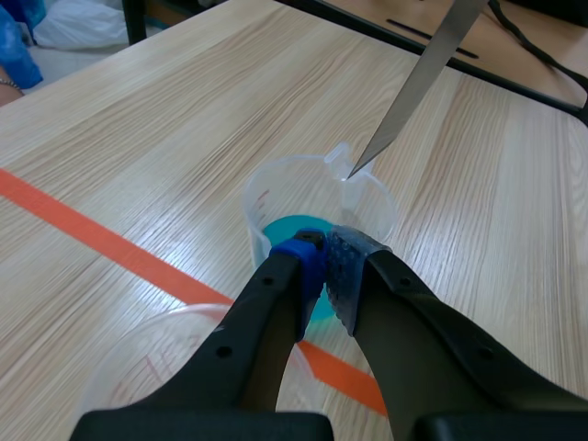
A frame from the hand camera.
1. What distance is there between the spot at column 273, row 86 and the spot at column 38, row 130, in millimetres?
Best guess: 265 millimeters.
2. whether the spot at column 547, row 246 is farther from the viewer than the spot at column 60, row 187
Yes
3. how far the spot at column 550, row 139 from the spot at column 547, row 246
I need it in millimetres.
Around 222 millimeters.
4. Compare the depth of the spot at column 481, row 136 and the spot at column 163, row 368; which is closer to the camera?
The spot at column 163, row 368, it seems.
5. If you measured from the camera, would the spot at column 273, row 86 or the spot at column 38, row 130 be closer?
Going with the spot at column 38, row 130.
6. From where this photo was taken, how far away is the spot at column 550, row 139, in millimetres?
That's 498 millimeters.
